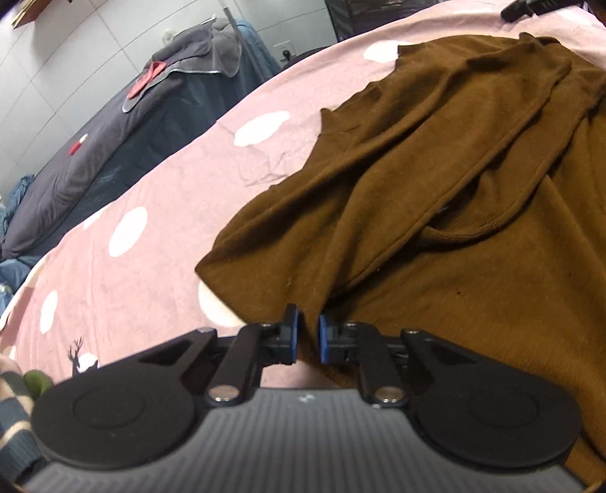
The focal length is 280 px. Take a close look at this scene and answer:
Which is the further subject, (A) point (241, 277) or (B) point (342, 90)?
(B) point (342, 90)

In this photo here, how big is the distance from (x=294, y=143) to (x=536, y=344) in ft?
0.81

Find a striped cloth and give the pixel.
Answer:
(13,413)

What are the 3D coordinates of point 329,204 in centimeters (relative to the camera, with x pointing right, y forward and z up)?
(1.5, 16.9, 2.4)

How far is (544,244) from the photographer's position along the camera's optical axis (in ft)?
0.39

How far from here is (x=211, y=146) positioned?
31.5 cm

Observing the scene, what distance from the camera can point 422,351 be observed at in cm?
7.6

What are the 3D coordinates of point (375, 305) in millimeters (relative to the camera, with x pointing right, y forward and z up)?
(37, 142, -31)

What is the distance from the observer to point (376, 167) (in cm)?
16.5

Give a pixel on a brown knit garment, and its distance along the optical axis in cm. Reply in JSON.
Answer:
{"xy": [435, 197], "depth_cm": 14.6}

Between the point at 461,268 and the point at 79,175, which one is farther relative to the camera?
the point at 79,175

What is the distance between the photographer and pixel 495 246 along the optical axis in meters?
0.13

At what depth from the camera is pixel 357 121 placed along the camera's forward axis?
225 millimetres

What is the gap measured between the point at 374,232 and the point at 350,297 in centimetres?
3.6

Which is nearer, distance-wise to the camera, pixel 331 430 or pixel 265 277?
pixel 331 430

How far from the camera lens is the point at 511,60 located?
171mm

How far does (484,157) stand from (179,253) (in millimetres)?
253

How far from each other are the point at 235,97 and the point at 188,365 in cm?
69.3

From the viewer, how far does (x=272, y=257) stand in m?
0.17
